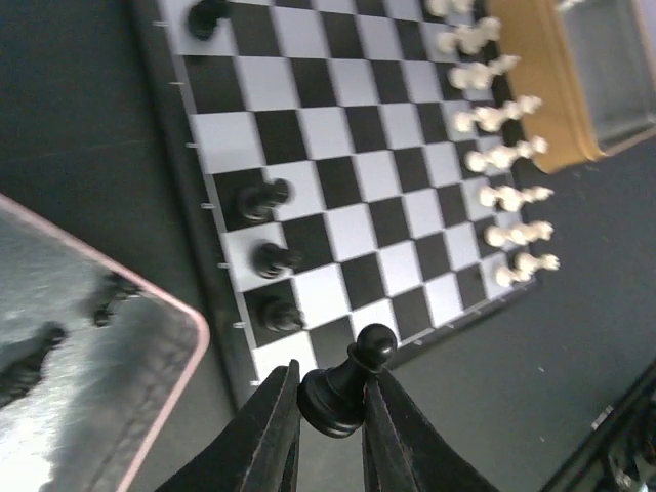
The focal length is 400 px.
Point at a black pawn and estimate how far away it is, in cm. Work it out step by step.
Pixel: (347, 382)
Edge pixels: (319, 430), (366, 326)
Apparent span = √((366 - 319)² + (430 - 326)²) = 114 px
Actual span ≈ 2.4 cm
Depth = focal length · actual span / apparent span = 400 · 2.4 / 114 = 8.4 cm
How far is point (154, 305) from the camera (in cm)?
19.9
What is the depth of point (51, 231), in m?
0.143
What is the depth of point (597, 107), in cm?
47.3
